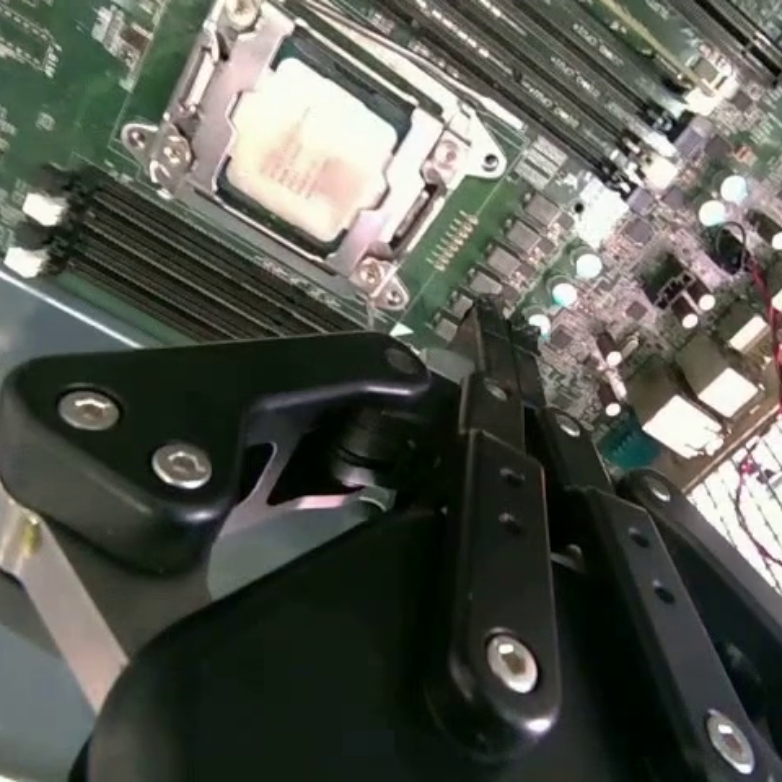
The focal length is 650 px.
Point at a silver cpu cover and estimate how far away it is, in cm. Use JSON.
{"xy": [256, 126], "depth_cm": 18.9}
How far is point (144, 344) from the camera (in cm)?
23.0
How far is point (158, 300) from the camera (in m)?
0.224
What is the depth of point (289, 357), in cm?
9.8
